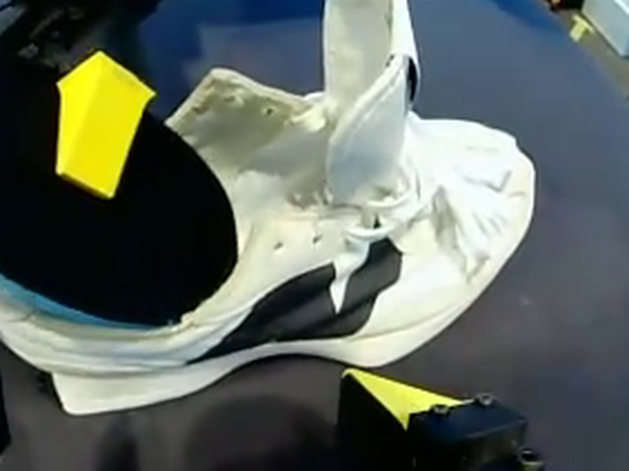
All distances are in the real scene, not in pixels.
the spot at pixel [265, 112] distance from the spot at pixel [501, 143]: 13.9 cm
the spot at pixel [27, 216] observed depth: 10.2 cm
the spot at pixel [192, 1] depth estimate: 39.5 cm
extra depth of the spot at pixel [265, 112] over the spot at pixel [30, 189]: 7.1 cm
